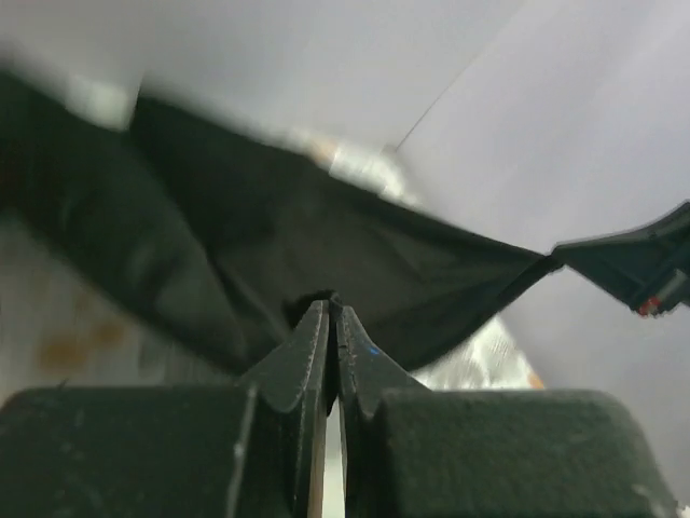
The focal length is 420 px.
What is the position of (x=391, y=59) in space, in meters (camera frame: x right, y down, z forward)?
(0.103, -0.377, 0.781)

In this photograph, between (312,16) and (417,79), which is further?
(417,79)

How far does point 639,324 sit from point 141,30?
87.3 centimetres

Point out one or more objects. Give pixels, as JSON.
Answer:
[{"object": "black cloth", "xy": [270, 248]}]

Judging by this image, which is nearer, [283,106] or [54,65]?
[54,65]

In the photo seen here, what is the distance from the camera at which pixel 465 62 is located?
873 mm

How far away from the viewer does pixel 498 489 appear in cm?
2.9

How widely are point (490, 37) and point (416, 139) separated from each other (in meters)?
0.25

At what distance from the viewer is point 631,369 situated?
2.329ft

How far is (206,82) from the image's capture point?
2.102ft

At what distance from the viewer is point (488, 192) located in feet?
2.85

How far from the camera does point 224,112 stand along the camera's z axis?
2.303ft

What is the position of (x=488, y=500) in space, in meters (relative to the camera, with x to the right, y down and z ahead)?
(0.010, 0.016, 0.028)

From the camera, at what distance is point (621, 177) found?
27.88 inches

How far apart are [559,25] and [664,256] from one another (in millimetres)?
600

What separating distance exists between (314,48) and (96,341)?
548mm

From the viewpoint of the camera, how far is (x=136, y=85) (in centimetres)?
59.4

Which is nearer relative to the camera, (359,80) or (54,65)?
(54,65)
